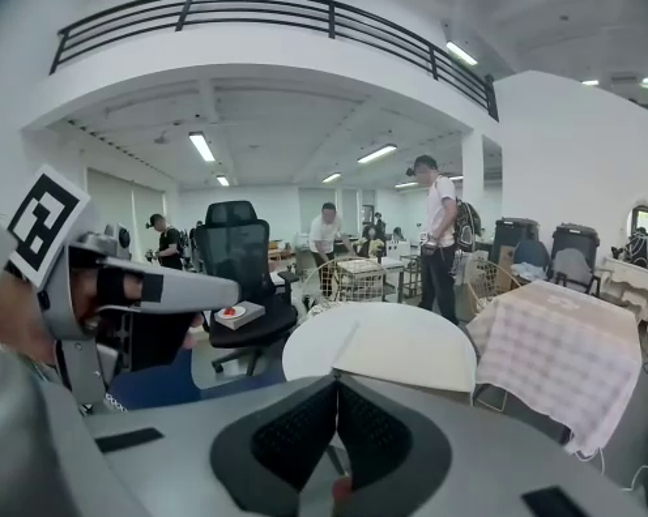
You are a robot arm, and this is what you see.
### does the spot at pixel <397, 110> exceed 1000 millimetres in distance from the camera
Yes

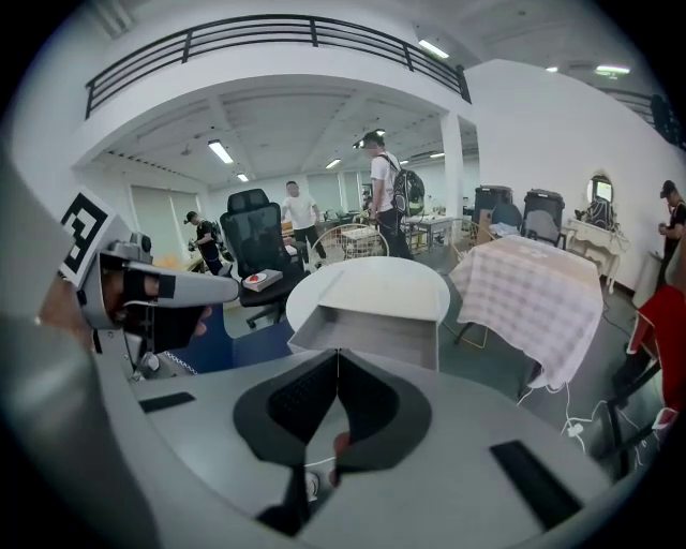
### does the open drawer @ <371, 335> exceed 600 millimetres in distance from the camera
No

